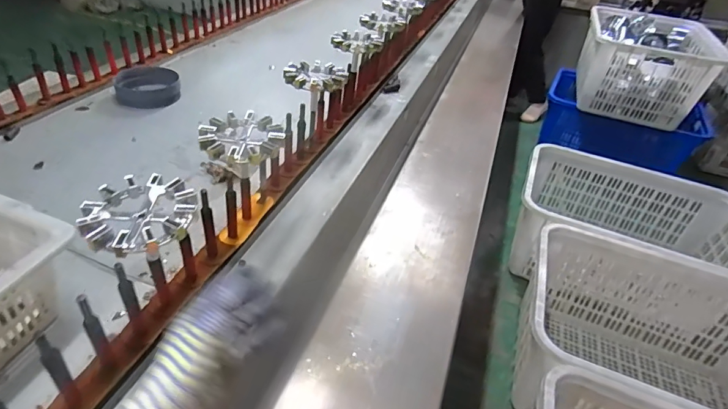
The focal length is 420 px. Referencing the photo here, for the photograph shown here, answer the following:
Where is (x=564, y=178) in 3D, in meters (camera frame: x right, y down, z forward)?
(0.896, -0.119, 1.970)

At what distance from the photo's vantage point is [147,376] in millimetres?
318

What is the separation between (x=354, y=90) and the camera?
3.539 feet

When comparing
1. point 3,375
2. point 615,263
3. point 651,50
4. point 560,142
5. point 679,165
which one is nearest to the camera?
point 3,375

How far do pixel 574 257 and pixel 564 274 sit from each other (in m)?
0.07

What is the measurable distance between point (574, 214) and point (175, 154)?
178.4 centimetres

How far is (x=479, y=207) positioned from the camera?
44.70 inches

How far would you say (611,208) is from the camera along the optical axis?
1.95 meters

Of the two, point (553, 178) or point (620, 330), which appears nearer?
point (620, 330)

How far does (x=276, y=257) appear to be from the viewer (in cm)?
68.7

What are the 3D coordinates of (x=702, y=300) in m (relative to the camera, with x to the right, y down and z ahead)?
(1.070, 0.303, 1.447)

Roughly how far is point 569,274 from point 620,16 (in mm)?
1414

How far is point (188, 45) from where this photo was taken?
1.33 metres

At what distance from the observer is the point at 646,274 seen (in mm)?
1508

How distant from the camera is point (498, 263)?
1.88 m

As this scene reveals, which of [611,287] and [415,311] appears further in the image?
[611,287]

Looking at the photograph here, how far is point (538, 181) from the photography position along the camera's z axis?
200.2cm

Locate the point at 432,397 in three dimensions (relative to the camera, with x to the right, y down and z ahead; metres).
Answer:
(0.111, 0.321, 0.728)

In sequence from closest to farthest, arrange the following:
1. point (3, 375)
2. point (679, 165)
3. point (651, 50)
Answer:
point (3, 375), point (651, 50), point (679, 165)

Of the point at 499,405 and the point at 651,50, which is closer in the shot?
the point at 499,405

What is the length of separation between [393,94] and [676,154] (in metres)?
1.66

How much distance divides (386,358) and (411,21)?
3.713 feet

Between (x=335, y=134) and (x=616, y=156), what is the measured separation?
6.249ft
